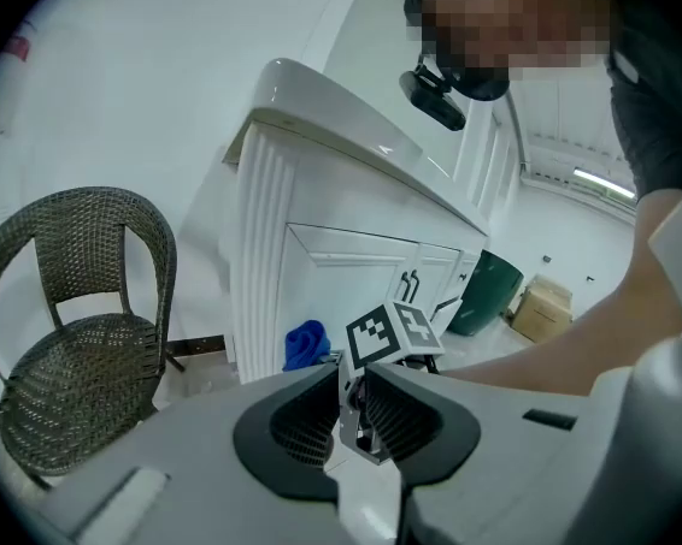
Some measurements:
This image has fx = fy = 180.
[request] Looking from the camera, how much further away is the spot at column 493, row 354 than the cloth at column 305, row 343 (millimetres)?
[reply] 814 mm.
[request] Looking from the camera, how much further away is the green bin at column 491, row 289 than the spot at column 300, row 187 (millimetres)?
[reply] 771 mm.
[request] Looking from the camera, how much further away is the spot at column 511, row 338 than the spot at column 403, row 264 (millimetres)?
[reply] 953 mm.
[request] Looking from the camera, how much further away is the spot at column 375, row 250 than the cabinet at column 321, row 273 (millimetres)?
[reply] 48 mm.
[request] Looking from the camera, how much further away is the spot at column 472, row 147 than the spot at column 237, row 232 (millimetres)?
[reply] 1196 mm.
